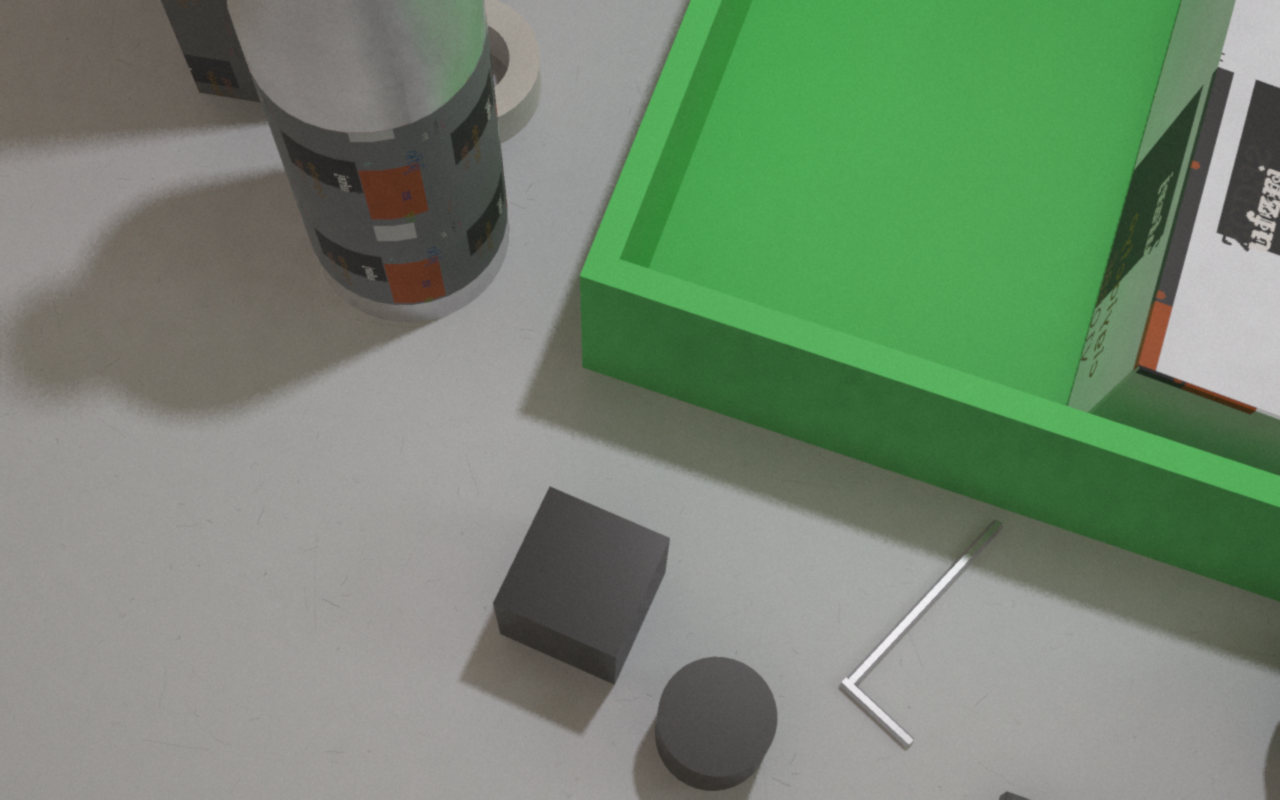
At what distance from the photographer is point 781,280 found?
60.7 centimetres

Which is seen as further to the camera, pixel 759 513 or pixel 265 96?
pixel 759 513

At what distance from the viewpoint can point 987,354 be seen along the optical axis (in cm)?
59.8

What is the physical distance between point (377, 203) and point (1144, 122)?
29.1cm

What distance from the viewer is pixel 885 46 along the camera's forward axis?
642 mm

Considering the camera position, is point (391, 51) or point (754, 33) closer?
point (391, 51)

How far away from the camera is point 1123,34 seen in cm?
64.6

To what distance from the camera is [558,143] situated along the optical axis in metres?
0.628

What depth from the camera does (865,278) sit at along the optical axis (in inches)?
23.93

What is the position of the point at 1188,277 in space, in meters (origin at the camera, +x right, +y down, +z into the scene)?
(0.166, -0.037, 0.523)

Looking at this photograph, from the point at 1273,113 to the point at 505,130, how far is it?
0.853 feet

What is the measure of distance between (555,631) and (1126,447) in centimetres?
17.9

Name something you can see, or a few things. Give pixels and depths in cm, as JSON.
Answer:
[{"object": "hex key", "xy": [904, 627], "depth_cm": 56.3}]

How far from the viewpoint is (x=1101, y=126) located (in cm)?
63.2

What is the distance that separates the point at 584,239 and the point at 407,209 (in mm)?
104

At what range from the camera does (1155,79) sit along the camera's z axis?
2.097 ft

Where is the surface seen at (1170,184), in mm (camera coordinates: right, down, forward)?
(171, -69, 555)
